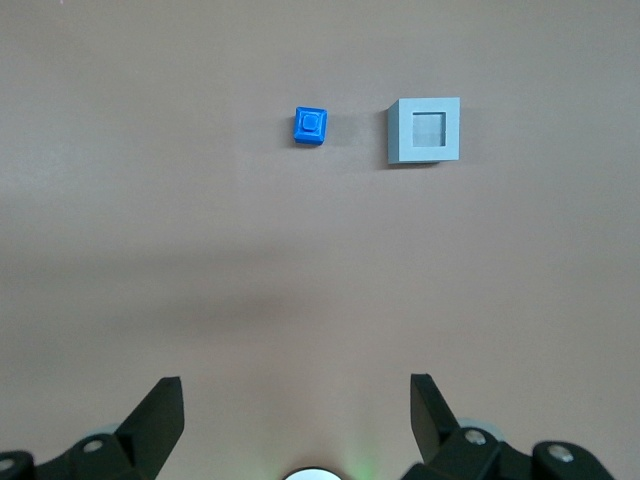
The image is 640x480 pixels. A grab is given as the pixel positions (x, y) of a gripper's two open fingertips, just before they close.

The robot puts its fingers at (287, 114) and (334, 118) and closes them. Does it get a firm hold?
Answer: Yes

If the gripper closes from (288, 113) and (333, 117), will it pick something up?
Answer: Yes

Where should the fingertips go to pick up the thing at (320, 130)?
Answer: [[289, 125], [331, 127]]

